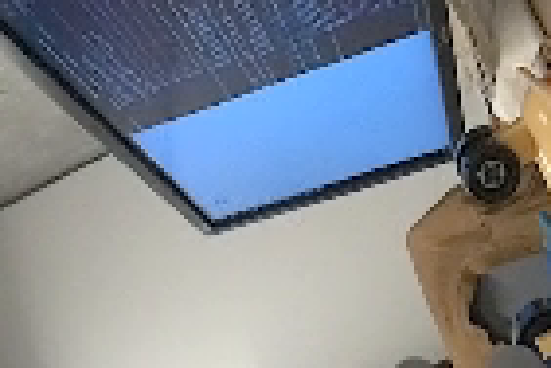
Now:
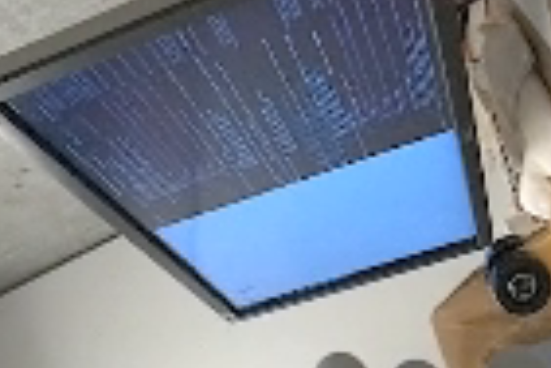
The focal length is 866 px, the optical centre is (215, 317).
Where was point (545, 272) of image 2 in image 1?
[514, 159]
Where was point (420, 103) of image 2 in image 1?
[396, 3]
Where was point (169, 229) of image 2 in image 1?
[145, 134]
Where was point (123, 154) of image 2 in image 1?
[96, 51]
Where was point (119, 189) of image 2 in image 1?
[93, 90]
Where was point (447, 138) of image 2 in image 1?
[422, 41]
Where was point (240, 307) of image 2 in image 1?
[215, 219]
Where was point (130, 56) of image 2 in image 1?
out of view
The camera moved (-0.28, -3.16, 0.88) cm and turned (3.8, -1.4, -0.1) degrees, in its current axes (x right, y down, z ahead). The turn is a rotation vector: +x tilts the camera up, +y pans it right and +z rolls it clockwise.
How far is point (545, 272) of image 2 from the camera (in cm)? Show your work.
Match in image 1: (514, 159)
Lens distortion: small, but non-square pixels can throw off triangulation
Depth: about 59.4 cm
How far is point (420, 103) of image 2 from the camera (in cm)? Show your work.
Match in image 1: (396, 3)
Lens distortion: small, but non-square pixels can throw off triangulation
Depth: about 77.7 cm
